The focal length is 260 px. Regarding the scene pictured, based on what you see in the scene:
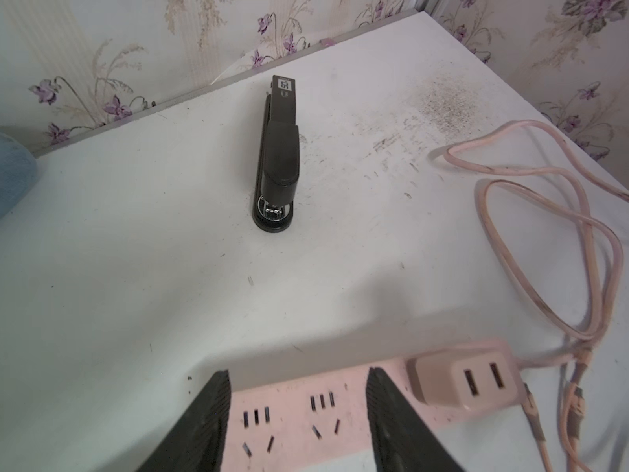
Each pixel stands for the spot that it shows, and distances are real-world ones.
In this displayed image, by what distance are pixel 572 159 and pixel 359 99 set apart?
27.6 cm

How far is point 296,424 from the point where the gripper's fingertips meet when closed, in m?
0.09

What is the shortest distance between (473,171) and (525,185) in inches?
2.76

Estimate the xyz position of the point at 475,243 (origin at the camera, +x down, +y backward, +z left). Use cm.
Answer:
(0.7, -28.7, -16.8)

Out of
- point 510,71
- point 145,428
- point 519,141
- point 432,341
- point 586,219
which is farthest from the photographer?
point 510,71

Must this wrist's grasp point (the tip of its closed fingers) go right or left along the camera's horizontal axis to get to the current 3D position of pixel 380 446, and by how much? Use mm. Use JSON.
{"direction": "right", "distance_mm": 25}

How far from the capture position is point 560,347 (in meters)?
0.26

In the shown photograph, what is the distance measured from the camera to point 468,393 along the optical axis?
0.15m

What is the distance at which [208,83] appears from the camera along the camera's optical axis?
1.018ft

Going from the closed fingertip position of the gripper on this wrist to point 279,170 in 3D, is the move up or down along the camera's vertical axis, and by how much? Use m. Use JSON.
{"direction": "up", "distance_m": 0.094}

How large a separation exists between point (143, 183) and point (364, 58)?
32.2 cm

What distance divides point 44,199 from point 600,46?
0.69 m

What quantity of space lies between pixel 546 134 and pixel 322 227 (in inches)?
14.67

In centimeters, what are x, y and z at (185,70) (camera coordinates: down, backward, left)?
(-17.1, -28.2, 14.2)

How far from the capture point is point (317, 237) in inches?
9.69

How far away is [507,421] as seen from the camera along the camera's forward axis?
0.22 meters

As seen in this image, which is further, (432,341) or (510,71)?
(510,71)

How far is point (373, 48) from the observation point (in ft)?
1.25

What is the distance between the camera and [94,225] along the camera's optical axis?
0.664ft

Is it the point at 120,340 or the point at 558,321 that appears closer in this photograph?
the point at 120,340

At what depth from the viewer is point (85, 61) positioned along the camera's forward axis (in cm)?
21.7

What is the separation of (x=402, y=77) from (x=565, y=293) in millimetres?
307

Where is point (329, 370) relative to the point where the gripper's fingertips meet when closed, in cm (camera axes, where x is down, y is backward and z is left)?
(4.8, -11.0, -1.6)

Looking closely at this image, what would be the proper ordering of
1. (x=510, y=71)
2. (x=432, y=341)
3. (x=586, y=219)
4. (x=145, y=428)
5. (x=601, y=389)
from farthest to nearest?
1. (x=510, y=71)
2. (x=586, y=219)
3. (x=601, y=389)
4. (x=432, y=341)
5. (x=145, y=428)

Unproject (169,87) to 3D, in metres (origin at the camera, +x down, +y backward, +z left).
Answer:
(-0.153, -0.282, 0.160)

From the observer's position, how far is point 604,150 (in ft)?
1.45

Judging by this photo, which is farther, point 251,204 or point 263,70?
point 263,70
